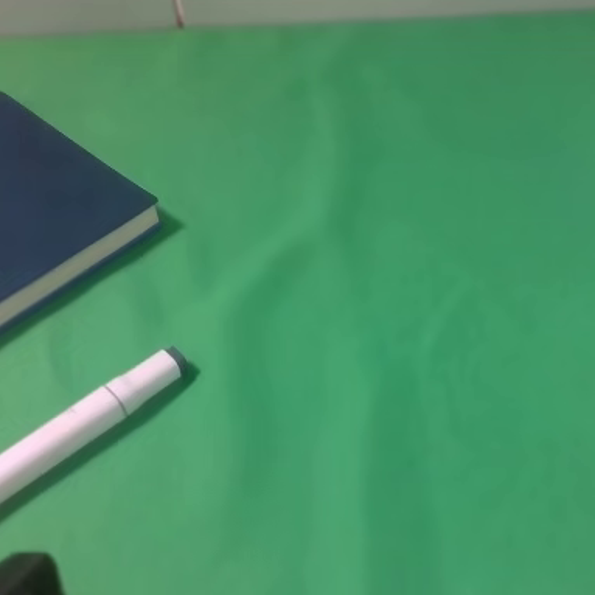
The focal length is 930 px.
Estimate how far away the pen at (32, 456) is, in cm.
41.6
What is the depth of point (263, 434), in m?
0.42
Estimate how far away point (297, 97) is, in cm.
60.2
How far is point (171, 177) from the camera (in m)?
0.55
